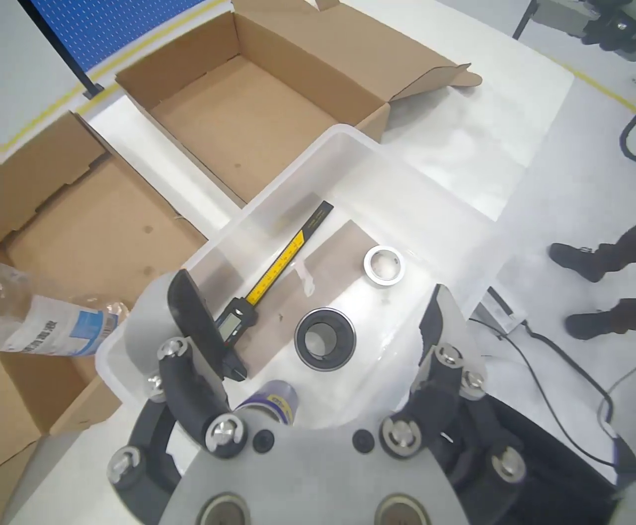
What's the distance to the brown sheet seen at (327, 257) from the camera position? 0.291 metres
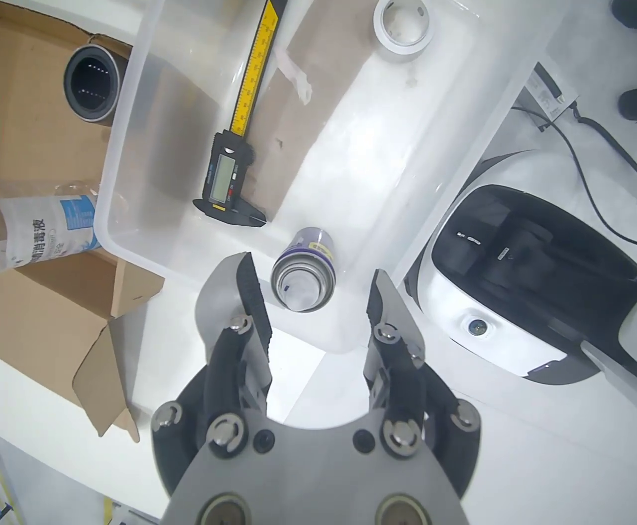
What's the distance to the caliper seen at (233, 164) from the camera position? 0.208 metres
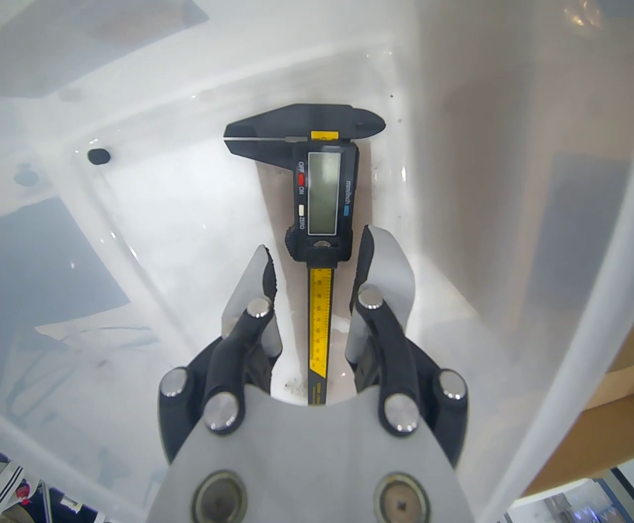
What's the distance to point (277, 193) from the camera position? 0.128 metres
